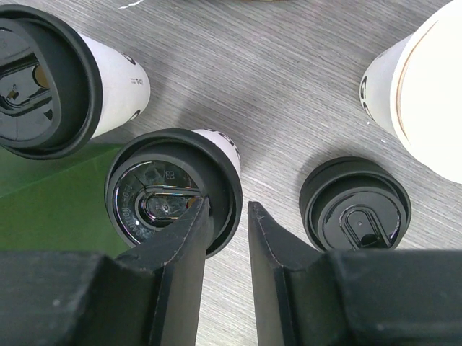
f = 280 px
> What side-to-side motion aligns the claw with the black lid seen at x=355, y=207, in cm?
10.2 cm to the right
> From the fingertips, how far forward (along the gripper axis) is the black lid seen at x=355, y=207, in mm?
42 mm
